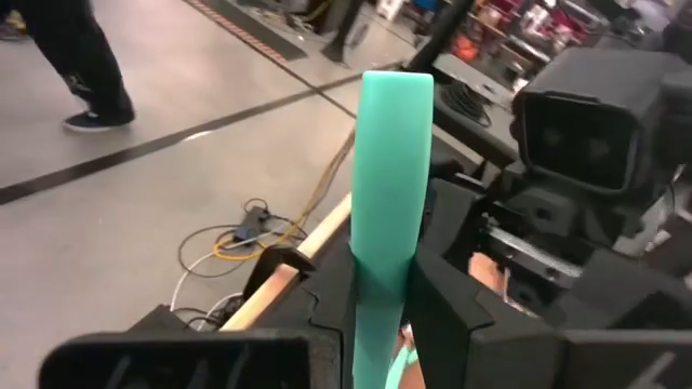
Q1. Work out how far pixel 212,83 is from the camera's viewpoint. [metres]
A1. Approximately 2.393m.

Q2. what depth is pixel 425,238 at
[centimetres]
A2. Approximately 16.6cm.

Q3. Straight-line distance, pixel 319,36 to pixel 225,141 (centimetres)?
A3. Approximately 259.7cm.

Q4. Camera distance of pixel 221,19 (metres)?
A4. Approximately 3.235m.

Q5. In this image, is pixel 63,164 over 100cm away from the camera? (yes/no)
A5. Yes.

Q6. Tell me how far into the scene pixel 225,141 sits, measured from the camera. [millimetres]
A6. Approximately 2003mm.

